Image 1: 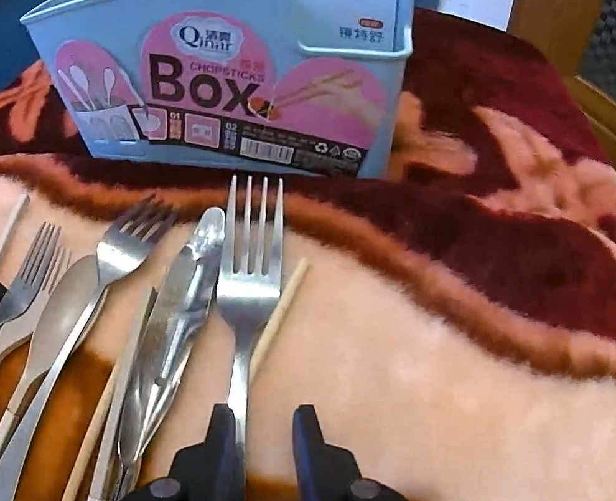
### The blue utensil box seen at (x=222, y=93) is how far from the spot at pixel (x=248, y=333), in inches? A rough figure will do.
4 inches

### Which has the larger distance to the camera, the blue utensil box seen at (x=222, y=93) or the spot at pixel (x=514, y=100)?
the spot at pixel (x=514, y=100)

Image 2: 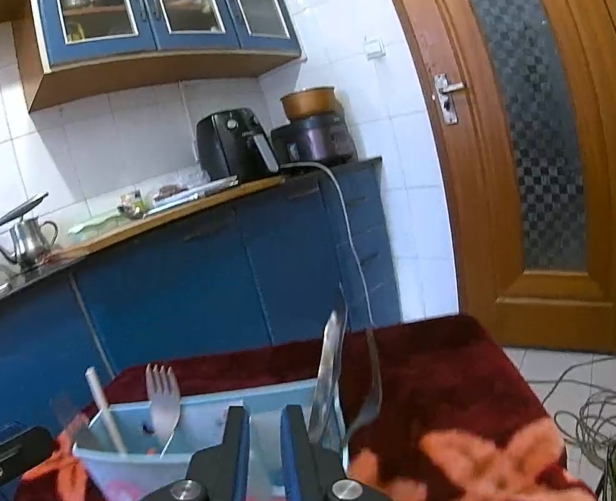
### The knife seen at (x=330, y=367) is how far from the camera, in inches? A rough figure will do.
9 inches

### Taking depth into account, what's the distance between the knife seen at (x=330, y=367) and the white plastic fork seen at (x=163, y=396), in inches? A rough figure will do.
5 inches

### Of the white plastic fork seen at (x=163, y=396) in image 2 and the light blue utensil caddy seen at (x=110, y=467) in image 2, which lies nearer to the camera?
the light blue utensil caddy

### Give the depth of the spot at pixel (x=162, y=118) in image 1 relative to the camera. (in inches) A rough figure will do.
7 inches

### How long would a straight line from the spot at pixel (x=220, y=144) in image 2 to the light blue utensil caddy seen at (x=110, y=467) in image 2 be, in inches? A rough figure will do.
46 inches

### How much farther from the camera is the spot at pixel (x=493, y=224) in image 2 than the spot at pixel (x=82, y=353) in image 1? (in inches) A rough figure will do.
45 inches

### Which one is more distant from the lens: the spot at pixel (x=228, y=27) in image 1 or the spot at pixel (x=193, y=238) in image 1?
the spot at pixel (x=193, y=238) in image 1

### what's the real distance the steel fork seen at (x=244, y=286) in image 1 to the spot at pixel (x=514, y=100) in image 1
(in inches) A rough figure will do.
10 inches

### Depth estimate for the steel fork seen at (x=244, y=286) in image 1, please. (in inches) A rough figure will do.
6 inches

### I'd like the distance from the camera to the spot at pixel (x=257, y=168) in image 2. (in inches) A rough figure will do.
51 inches

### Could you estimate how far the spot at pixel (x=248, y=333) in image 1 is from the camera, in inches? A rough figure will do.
6 inches

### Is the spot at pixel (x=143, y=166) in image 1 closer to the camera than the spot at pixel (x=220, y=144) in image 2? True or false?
true

